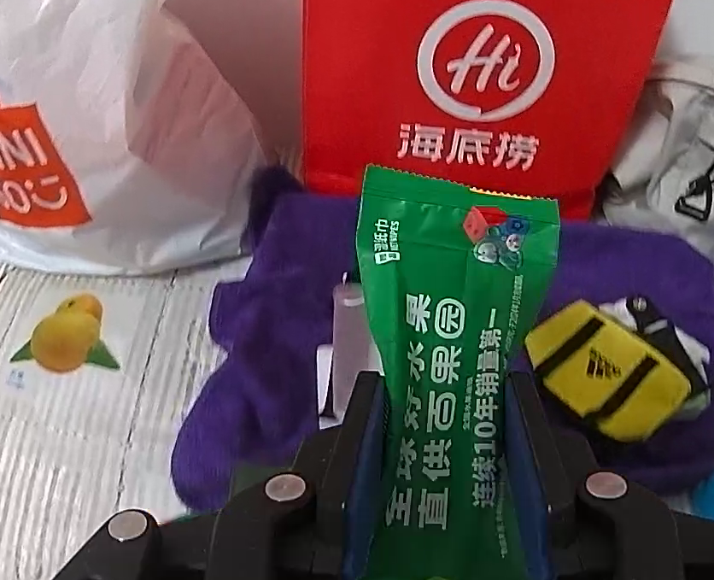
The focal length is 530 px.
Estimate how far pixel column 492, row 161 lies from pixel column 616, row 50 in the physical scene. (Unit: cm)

Approximately 11.7 cm.

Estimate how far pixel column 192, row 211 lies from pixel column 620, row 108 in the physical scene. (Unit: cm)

Approximately 29.6 cm.

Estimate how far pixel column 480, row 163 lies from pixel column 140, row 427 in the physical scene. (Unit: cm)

Approximately 28.7 cm.

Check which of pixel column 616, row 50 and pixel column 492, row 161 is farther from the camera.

Pixel column 492, row 161.

